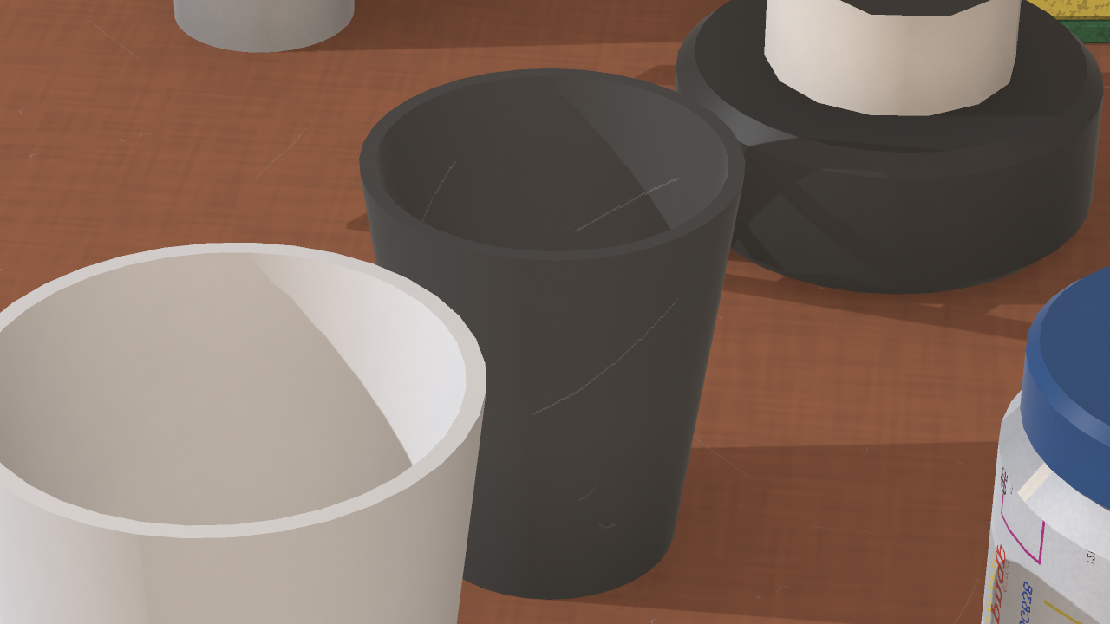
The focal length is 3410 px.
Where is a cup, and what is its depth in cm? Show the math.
Position in the image: (566, 318)
Opposite edges: (535, 68), (625, 583)
Size in the image = √((625 − 535)² + (583 − 68)²) = 523 px
True size ≈ 9.9 cm
Distance = focal length × true size ÷ size in the image = 3410 × 9.9 ÷ 523 = 64.5 cm
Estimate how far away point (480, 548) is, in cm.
63.5
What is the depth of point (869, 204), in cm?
71.6
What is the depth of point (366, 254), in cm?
74.4
